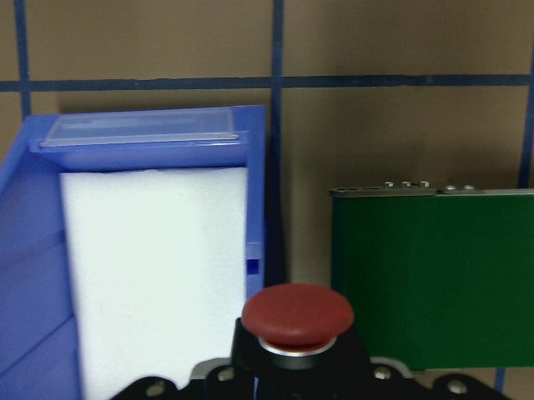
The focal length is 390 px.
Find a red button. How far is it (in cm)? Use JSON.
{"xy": [294, 316], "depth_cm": 13.6}
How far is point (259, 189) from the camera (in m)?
0.282
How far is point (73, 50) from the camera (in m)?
0.357
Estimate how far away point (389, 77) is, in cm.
35.7
